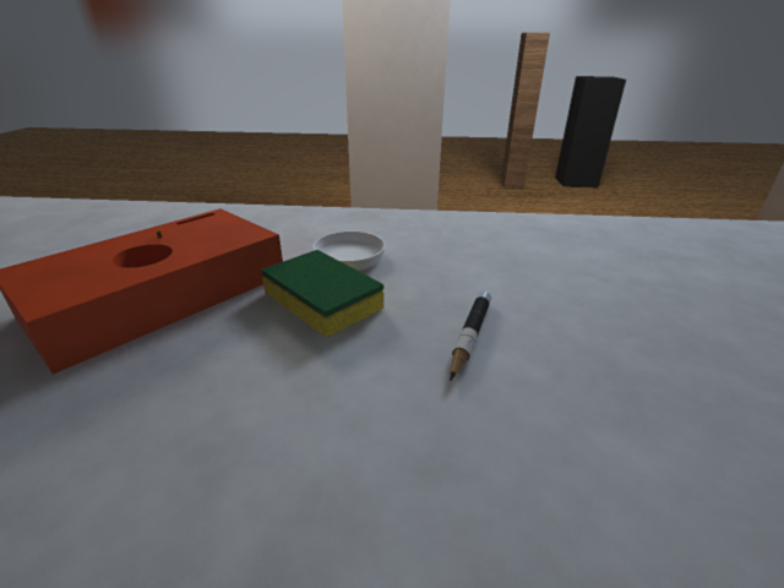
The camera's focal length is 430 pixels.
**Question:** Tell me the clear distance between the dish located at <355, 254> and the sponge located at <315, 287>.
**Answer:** 0.6 centimetres

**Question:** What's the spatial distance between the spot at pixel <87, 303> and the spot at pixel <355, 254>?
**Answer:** 26.1 centimetres

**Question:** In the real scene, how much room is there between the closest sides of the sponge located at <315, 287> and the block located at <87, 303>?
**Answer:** 1.6 centimetres

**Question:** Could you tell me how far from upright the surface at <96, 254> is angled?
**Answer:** 90°

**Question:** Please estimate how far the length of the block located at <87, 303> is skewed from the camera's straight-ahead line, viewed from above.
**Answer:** 41°

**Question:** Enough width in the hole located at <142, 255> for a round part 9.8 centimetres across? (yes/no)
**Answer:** No

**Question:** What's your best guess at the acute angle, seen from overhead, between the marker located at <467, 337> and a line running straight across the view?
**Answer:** 68°

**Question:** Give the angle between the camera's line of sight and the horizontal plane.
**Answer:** 31°

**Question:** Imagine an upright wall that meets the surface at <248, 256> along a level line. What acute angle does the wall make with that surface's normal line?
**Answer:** 90°

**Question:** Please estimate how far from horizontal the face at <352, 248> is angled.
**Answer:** 1°

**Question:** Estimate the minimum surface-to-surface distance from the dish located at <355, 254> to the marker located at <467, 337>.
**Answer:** 12.2 centimetres

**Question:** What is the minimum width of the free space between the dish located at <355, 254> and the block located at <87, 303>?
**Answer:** 3.8 centimetres

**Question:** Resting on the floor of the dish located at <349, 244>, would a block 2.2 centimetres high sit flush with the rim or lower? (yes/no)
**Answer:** No

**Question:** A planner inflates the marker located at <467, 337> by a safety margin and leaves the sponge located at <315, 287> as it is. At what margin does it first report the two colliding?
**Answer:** 7.8 centimetres

